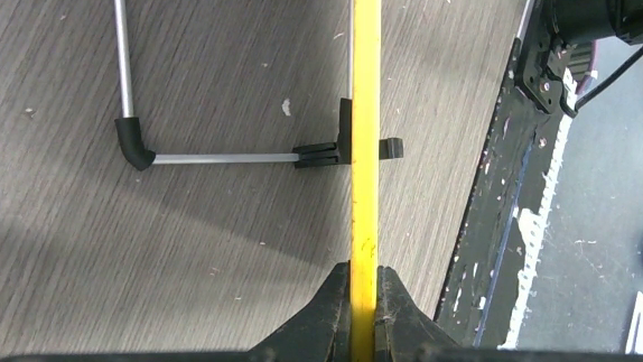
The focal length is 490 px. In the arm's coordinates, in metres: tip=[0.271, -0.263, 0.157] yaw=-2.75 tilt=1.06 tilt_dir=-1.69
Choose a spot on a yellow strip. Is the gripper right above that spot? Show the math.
Yellow strip: pixel (367, 110)
Spot straight below the gripper: (187, 249)
Gap right in the picture ≈ -0.027 m (measured parallel to the ground, though from here the point appears right of the landing spot)
Gap up in the picture ≈ 0.040 m
Picture right, in the arm's axes = (cos(yaw), sin(yaw)) = (cos(-2.75), sin(-2.75)) = (-0.924, -0.382)
Picture up, in the arm's axes = (-sin(yaw), cos(yaw)) = (0.382, -0.924)
Move = gap right × picture right + gap up × picture up = -0.027 × (-0.924, -0.382) + 0.040 × (0.382, -0.924) = (0.040, -0.027) m
Target = tip + move = (0.271, -0.263) + (0.040, -0.027) = (0.311, -0.290) m
Distance to move = √(0.040² + (-0.027)²) = 0.048 m
Lined up (within 0.02 m)? 0.048 ≥ 0.02, so no
